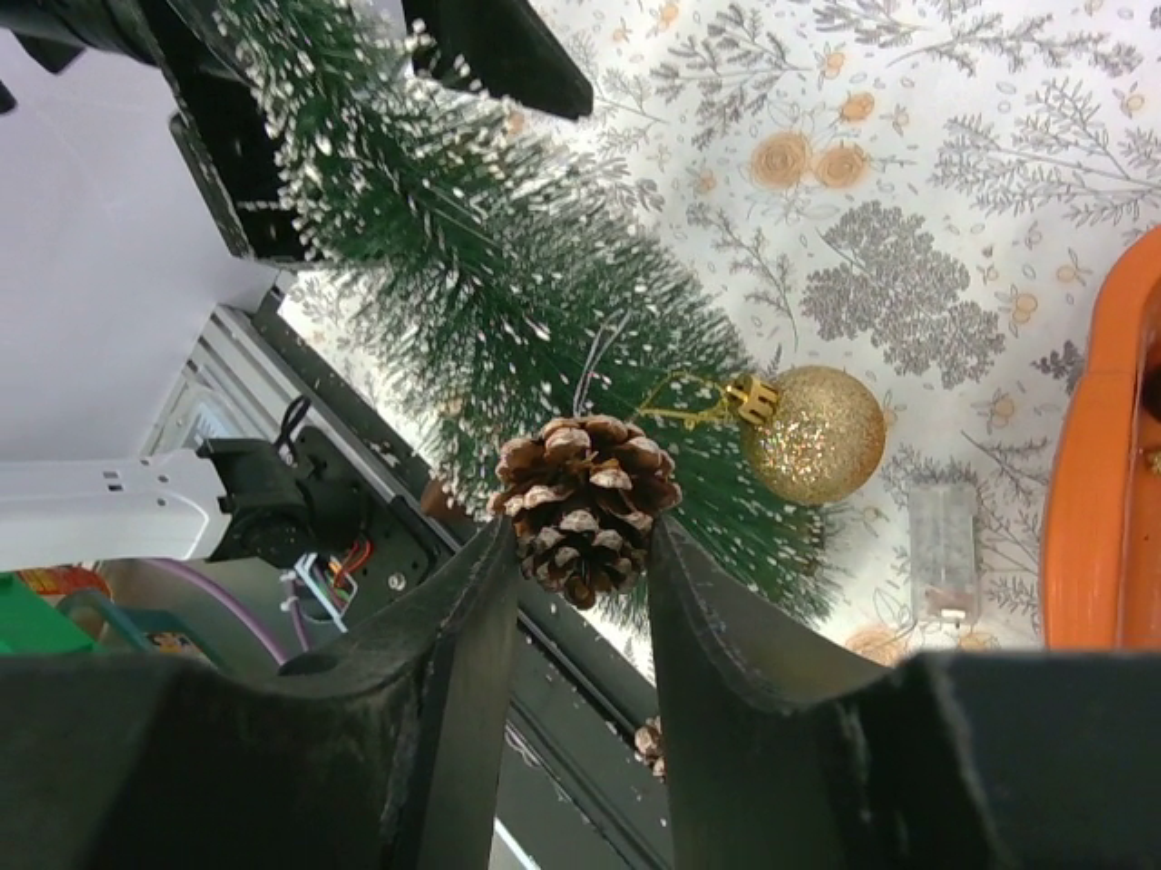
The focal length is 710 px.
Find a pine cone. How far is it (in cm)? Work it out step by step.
Location: (590, 484)
Edges: (533, 579), (619, 421)
Size in pixels = √((619 − 533)² + (579 − 421)²) = 180 px
Real size ≈ 3.5 cm
Distance from the camera = focal length × real size ÷ size in pixels = 710 × 3.5 ÷ 180 = 13.8 cm
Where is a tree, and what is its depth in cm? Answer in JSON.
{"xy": [481, 249], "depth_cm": 15.6}
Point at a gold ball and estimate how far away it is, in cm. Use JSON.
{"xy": [817, 452], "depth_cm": 18.3}
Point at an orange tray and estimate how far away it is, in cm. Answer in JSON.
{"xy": [1102, 515], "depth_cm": 28.0}
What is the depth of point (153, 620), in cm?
69.1
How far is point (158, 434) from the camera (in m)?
0.785
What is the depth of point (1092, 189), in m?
0.385
